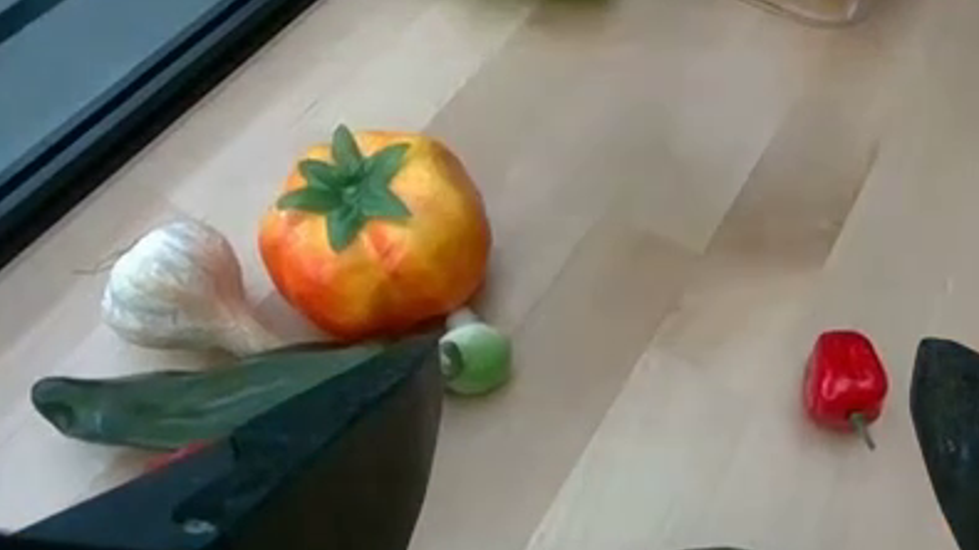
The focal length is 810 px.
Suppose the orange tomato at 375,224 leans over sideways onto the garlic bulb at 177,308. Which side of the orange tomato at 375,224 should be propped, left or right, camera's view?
left
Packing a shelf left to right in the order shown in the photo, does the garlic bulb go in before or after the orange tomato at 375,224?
before
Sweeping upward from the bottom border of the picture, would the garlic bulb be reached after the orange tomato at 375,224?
no
